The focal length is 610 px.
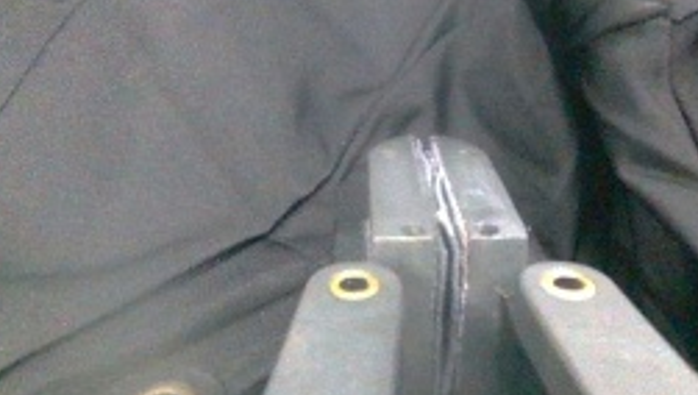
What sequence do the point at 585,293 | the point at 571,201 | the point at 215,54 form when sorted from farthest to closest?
1. the point at 215,54
2. the point at 571,201
3. the point at 585,293

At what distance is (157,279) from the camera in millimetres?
126

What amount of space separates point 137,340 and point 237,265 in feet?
0.078

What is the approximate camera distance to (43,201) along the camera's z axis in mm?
137

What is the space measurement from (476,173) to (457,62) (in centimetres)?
5.0

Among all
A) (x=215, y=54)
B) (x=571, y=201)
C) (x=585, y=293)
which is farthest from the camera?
(x=215, y=54)

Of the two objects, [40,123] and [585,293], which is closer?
[585,293]

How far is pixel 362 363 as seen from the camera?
59mm

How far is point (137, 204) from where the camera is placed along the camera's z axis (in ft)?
0.445

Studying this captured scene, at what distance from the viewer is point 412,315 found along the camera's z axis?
3.15 inches

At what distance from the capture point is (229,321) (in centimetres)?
12.4

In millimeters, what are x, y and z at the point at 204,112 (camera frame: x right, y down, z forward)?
(-35, -21, 146)

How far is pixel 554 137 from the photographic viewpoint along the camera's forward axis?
0.119 m

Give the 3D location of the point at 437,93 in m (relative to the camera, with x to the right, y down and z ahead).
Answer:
(0.020, -0.023, 0.132)

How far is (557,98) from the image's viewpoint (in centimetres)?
12.0

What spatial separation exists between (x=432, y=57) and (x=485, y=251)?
0.073m

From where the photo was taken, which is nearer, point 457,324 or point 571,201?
point 457,324

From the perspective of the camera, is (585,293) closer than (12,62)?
Yes

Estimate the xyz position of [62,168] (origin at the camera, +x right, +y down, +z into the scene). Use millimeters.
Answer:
(-66, -7, 141)

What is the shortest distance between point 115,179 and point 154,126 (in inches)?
0.62

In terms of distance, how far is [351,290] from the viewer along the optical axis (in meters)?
0.072

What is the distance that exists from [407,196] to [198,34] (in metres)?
0.095
